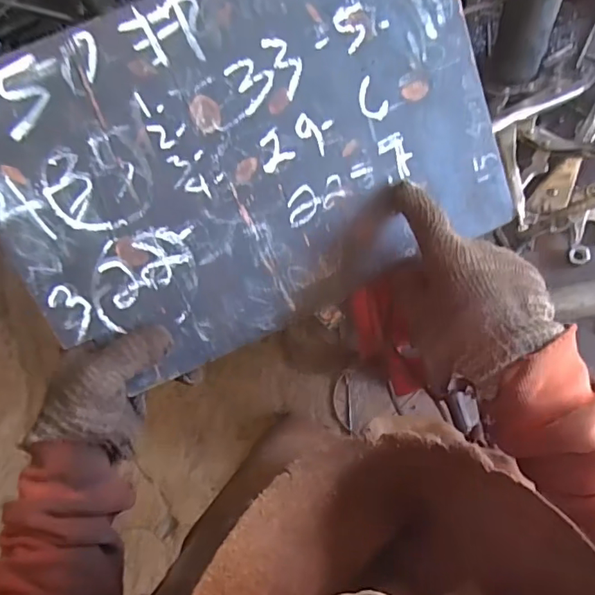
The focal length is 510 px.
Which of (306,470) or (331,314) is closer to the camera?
(306,470)

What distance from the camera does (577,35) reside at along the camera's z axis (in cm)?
59.0

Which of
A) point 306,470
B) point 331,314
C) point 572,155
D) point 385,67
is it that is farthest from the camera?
point 331,314

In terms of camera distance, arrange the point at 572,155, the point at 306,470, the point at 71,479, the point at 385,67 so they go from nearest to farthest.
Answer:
the point at 306,470, the point at 71,479, the point at 385,67, the point at 572,155

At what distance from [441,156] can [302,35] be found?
0.144m

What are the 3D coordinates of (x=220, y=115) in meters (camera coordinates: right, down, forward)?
(-0.058, -0.135, 0.392)

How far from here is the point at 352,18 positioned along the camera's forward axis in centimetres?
39.9

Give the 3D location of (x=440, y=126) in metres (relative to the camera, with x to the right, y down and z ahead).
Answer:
(0.116, -0.138, 0.432)

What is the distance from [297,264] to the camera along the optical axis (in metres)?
0.428

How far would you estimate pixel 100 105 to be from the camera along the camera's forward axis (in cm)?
37.1

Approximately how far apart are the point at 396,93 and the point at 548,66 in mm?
266

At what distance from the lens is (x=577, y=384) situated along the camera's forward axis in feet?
1.113

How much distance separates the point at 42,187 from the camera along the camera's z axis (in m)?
0.373

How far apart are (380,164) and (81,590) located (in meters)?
0.407

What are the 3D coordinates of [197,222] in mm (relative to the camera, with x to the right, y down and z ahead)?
(-79, -58, 405)

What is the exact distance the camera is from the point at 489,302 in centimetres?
34.9

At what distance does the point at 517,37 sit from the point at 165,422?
123.5 cm

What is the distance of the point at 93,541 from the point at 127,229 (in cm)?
24.8

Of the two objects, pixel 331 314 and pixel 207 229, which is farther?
pixel 331 314

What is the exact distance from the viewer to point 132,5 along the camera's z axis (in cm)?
36.0

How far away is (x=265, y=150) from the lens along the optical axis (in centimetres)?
40.6

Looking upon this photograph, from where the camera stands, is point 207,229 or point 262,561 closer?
point 262,561

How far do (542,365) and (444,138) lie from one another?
0.205m
